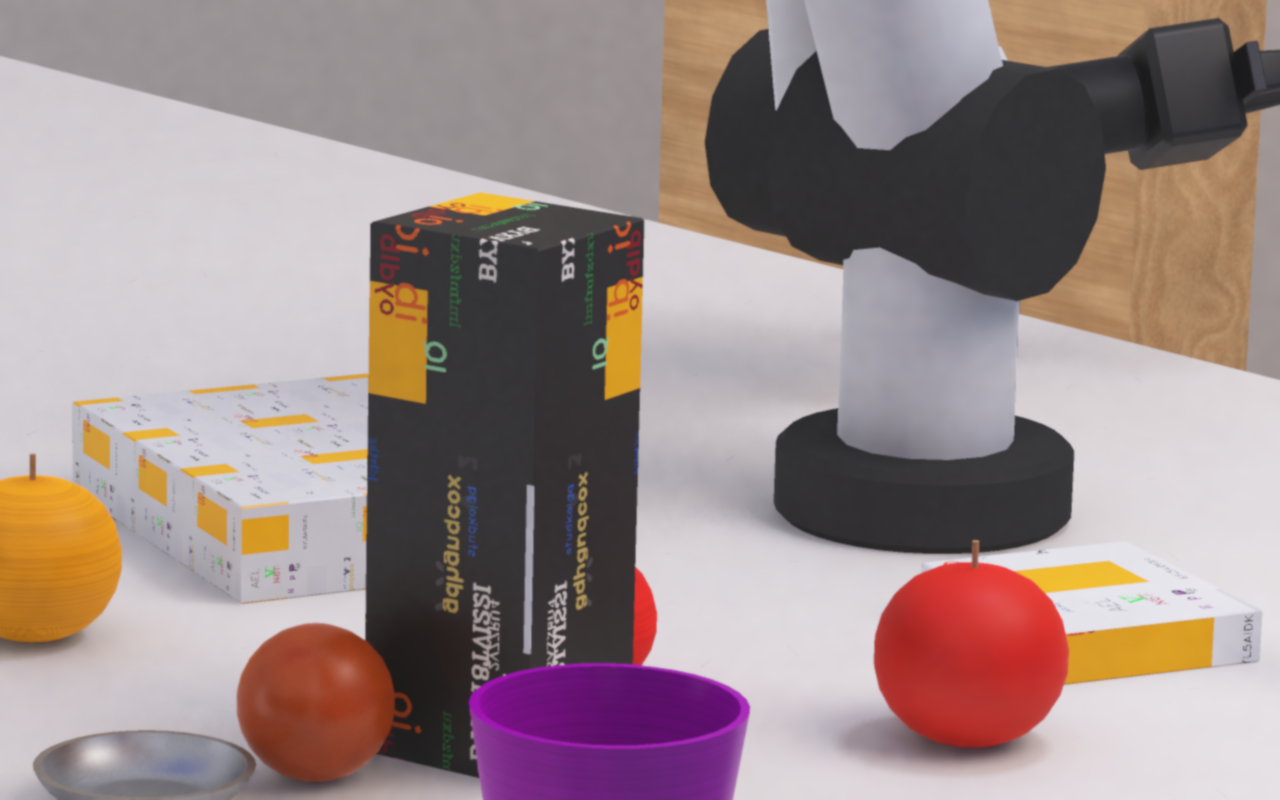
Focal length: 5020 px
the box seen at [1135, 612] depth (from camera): 6.4 feet
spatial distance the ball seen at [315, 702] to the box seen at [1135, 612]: 1.2 feet
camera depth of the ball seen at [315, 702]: 5.8 feet
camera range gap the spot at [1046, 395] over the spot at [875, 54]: 1.1 feet
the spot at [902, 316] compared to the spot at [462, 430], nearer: the spot at [462, 430]
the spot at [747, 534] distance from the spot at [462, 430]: 1.2 feet
